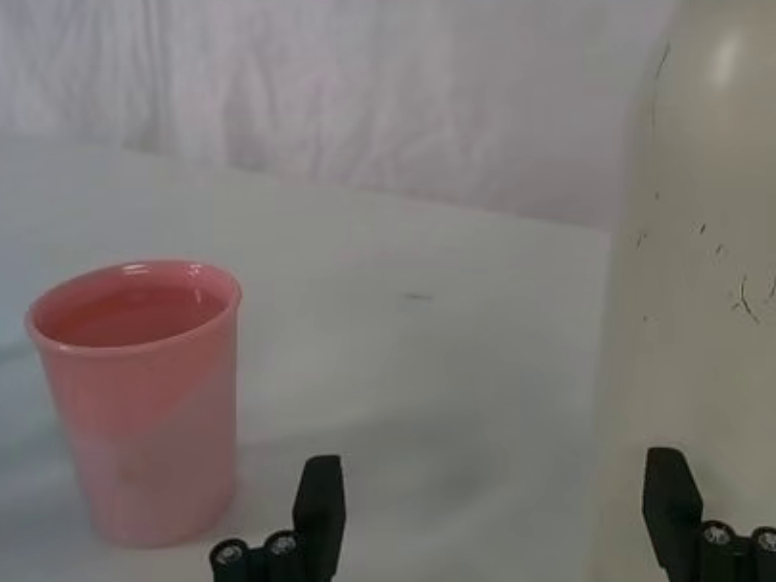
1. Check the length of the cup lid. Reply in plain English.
I make the cup lid about 3.9 in.
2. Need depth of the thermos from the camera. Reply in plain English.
It's about 6.0 in away.
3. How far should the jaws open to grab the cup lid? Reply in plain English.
Looks like 2.3 in.
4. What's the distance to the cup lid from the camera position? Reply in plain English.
The depth is 9.3 in.
